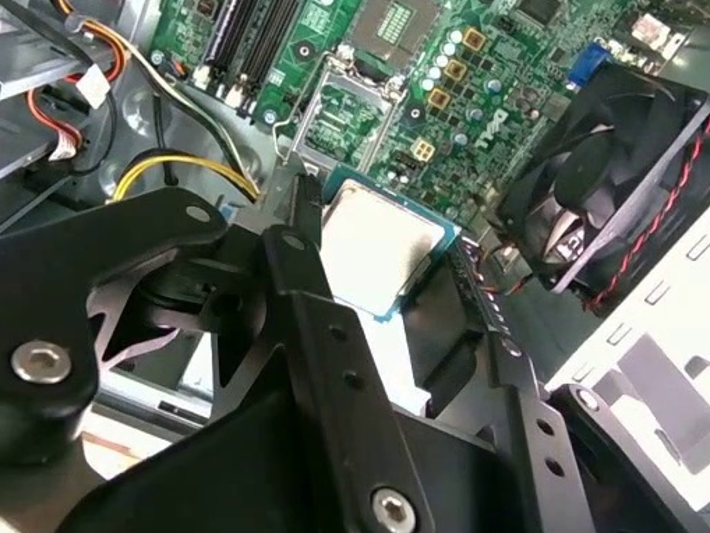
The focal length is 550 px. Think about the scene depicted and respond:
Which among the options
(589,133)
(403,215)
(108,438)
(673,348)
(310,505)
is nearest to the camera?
(310,505)

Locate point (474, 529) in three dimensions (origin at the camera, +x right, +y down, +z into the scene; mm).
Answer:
(16, 36, 74)

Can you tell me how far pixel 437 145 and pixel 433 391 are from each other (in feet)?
0.800

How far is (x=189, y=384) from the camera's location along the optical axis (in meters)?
0.249

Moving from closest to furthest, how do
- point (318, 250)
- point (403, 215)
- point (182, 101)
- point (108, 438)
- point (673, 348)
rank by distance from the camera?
1. point (318, 250)
2. point (403, 215)
3. point (108, 438)
4. point (182, 101)
5. point (673, 348)

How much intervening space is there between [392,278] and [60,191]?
0.951ft

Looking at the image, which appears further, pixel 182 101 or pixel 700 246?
pixel 182 101

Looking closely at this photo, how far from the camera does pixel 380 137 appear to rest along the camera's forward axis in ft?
1.076

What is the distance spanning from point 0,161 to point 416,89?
0.736ft

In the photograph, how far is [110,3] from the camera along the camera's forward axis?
12.41 inches

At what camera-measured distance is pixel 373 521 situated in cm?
6.0

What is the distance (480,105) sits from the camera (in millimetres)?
338

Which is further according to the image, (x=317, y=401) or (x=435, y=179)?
(x=435, y=179)

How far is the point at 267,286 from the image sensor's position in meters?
0.100

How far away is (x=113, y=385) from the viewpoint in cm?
23.7

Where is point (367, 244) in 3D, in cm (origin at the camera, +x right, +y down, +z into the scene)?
(0.3, -0.6, 14.9)

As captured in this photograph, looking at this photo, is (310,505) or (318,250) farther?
(318,250)

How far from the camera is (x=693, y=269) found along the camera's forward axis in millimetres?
213

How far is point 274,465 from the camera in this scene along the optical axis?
0.225 feet

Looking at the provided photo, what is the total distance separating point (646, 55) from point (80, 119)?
12.96 inches

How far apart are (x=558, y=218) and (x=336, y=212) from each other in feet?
0.537

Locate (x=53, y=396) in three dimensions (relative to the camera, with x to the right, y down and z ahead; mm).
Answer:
(-34, 15, 60)

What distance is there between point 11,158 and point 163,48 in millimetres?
110
